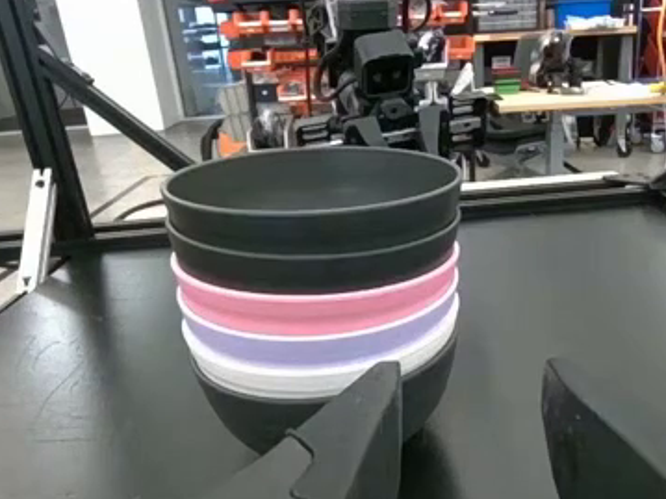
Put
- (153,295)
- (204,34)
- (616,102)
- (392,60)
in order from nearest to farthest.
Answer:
1. (392,60)
2. (153,295)
3. (616,102)
4. (204,34)

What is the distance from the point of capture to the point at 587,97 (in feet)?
8.271

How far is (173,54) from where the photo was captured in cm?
565.1

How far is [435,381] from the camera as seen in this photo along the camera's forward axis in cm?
29.2

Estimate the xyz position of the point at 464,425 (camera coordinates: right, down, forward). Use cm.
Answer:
(8.2, 10.9, 35.7)

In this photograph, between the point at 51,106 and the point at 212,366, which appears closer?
the point at 212,366

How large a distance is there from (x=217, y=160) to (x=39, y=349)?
0.309m

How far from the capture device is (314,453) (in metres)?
0.069

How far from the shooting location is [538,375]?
1.295 ft

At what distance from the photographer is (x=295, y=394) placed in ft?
0.897

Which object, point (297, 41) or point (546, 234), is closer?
point (546, 234)

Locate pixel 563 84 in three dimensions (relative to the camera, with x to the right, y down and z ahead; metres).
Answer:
(1.128, -0.810, 2.841)

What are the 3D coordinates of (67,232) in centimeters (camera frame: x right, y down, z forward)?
(-32.5, -1.9, 79.6)

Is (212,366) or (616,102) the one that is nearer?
(212,366)

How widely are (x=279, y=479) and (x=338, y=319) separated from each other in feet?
0.655

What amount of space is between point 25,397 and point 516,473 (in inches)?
14.57

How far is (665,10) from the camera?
11.365 feet

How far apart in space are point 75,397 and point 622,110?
8.245 ft

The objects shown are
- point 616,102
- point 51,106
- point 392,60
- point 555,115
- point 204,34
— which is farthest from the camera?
point 204,34

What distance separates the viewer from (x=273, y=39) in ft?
8.251

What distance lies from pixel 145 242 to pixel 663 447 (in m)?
0.792

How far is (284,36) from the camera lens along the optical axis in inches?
98.16

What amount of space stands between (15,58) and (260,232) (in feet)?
1.976
